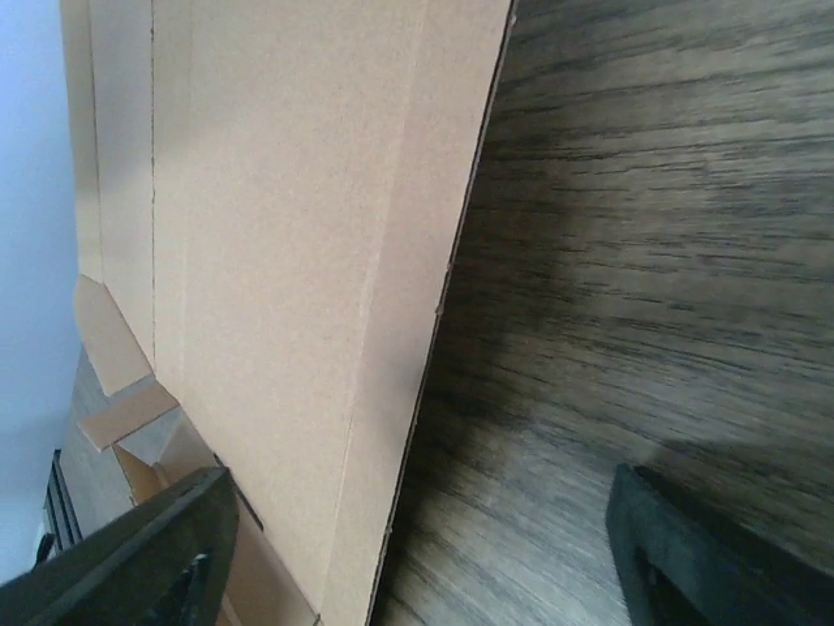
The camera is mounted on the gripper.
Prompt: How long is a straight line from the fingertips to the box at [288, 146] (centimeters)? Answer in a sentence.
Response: The distance separating the box at [288, 146] from the fingertips is 10.9cm.

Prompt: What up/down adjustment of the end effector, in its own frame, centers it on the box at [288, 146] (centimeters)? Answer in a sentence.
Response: The gripper's vertical error to the box at [288, 146], expressed in its own frame, is 5.2cm up.

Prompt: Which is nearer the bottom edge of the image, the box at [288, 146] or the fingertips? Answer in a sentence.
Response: The fingertips are nearer the bottom of the image than the box at [288, 146].

